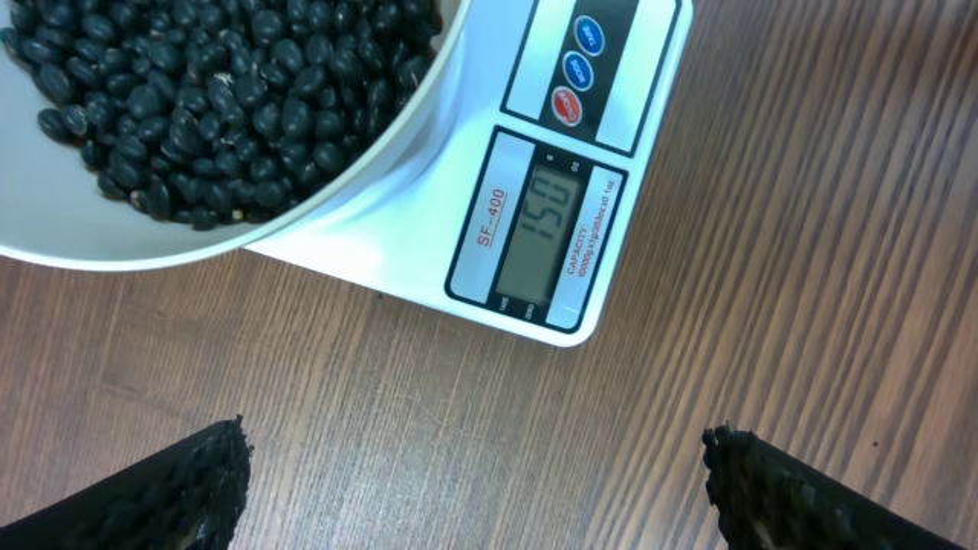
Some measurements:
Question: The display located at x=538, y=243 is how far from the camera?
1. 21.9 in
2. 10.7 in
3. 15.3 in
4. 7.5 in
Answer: 4.

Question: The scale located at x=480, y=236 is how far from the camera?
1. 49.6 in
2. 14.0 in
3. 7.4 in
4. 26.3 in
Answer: 3.

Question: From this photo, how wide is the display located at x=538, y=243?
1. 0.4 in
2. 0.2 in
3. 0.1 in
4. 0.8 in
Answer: 4.

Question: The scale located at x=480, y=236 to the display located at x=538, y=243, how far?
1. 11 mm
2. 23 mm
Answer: 2.

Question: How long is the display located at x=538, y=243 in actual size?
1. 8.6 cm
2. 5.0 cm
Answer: 2.

